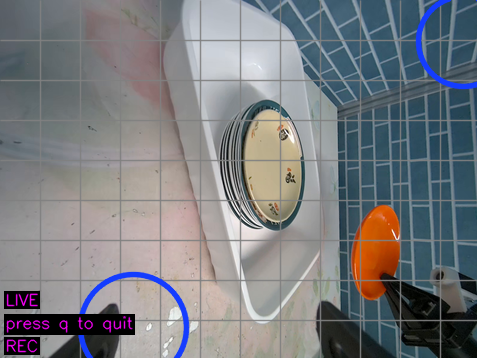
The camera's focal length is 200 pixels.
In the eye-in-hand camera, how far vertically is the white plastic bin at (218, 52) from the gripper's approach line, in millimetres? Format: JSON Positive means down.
{"down_mm": -130}

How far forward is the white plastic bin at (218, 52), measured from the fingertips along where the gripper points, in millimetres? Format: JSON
{"estimate_mm": 279}

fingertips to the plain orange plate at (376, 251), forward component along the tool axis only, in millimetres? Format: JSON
{"estimate_mm": 210}

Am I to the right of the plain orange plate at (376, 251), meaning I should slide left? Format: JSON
{"estimate": false}

